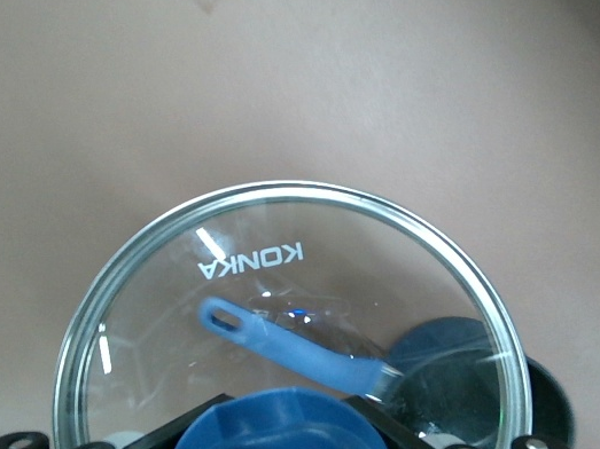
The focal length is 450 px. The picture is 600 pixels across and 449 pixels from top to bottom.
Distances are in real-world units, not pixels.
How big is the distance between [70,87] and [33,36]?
0.056 m

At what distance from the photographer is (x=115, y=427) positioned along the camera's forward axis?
172mm

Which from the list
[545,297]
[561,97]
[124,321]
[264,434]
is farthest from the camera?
[545,297]

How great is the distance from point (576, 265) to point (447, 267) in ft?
1.058

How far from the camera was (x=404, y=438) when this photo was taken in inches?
4.48

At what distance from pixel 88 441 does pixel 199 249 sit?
87 mm

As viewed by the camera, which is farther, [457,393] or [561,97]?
[561,97]

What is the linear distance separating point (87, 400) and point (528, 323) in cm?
40.6

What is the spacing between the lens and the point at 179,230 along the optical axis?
0.556 feet

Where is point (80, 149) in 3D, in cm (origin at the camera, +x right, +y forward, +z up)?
(-21.4, 44.3, 7.3)

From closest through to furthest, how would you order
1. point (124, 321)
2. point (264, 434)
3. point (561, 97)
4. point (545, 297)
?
point (264, 434), point (124, 321), point (561, 97), point (545, 297)

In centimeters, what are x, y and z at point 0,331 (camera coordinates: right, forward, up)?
(-32.0, 48.5, -11.5)

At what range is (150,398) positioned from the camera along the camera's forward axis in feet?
0.584

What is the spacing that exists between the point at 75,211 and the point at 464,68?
40.0cm

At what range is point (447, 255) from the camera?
172mm

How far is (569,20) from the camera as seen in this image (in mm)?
383

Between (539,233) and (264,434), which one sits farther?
(539,233)

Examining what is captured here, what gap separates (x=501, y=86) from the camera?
39.7cm

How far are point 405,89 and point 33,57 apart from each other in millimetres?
351

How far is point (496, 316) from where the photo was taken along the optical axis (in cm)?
16.1

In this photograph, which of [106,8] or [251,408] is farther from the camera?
[106,8]

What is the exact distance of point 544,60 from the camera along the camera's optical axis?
1.280ft

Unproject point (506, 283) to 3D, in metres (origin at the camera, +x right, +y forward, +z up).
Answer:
(0.203, 0.427, -0.058)
